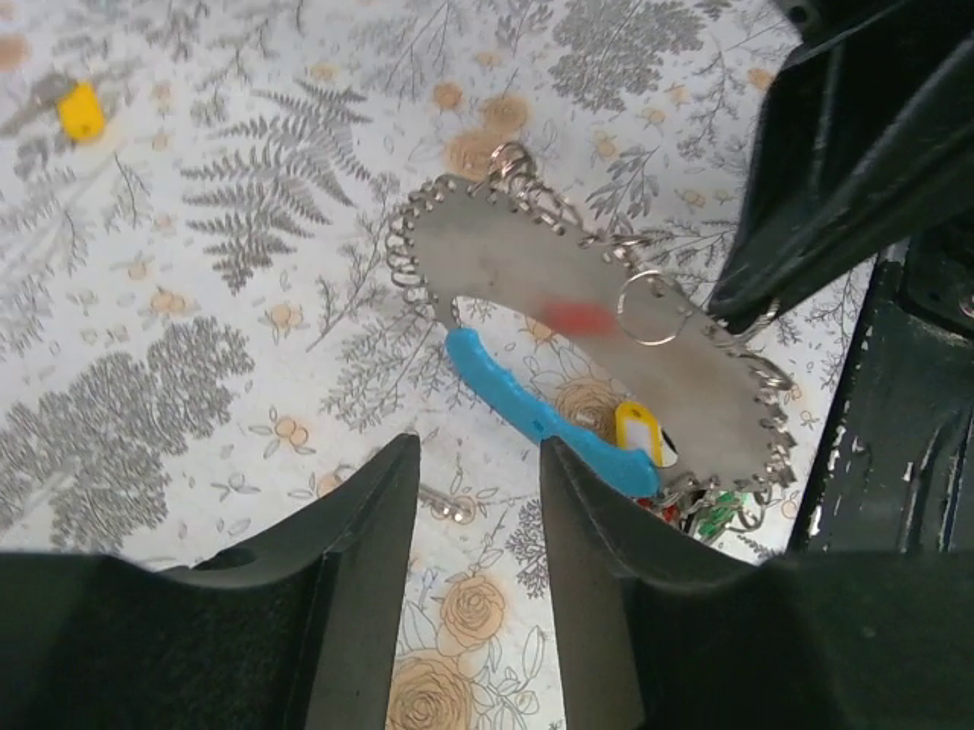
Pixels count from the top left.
What's the distance to the yellow-headed key at (79, 110) from the camera position?
(1) 58.9 inches
(2) 124.3 inches
(3) 13.2 inches
(4) 27.9 inches
3

Is the yellow-headed key at (79, 110) leftward or rightward of the gripper?
(1) right
(2) left
2

